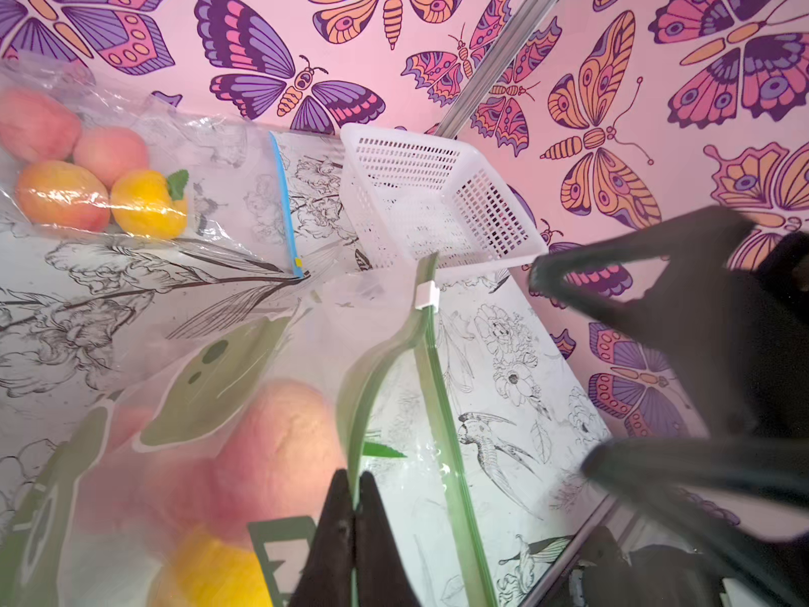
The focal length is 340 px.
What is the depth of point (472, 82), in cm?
74.3
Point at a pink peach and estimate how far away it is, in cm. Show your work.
Location: (35, 127)
Edges: (16, 157), (48, 96)
Size in pixels = √((48 − 16)² + (157 − 96)²) = 69 px
Actual size ≈ 6.6 cm
Distance from the camera = focal length × actual size / size in pixels = 340 × 6.6 / 69 = 32.5 cm
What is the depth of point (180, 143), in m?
0.48
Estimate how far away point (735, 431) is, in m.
0.13
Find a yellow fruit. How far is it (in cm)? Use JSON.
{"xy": [150, 216], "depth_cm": 34.5}
